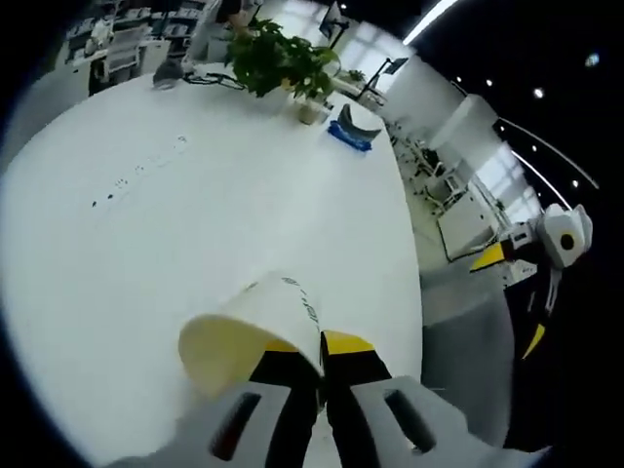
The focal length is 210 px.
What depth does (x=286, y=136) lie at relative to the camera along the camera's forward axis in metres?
0.526

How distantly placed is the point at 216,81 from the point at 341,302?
0.898 metres

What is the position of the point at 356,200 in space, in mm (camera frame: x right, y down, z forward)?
(93, -79, 481)

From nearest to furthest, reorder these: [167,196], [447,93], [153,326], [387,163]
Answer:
[153,326] → [167,196] → [387,163] → [447,93]

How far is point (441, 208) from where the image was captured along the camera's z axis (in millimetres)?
2851

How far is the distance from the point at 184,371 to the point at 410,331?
0.360 m

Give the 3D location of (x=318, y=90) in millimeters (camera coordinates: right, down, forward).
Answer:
(4, -462, 551)

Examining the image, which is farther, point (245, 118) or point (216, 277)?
point (245, 118)

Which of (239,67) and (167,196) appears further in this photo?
(239,67)

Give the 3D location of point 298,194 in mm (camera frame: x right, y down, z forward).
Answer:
(-36, -76, 395)

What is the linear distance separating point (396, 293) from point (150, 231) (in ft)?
1.379

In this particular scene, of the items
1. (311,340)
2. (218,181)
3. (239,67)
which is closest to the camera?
(311,340)

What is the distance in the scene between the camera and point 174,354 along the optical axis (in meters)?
0.154

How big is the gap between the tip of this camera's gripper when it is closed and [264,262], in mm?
169

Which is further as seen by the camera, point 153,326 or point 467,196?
point 467,196

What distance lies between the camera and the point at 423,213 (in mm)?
2786

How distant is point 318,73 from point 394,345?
718mm

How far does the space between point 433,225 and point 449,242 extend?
1.370ft

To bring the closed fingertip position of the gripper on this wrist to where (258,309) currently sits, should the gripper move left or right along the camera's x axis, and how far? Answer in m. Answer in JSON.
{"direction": "left", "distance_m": 0.022}

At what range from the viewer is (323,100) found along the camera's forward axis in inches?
23.56

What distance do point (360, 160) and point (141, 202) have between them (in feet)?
2.033

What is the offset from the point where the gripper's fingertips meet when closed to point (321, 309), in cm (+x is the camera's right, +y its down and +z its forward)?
(0.8, 5.5, 15.0)

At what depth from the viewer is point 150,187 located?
24.5cm

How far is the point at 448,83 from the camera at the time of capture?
123.44 inches

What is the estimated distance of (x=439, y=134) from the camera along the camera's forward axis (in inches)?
151.47

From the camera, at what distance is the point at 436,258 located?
2.239 metres

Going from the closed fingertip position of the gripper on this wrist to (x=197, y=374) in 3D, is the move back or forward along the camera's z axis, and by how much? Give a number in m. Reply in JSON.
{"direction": "back", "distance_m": 0.047}
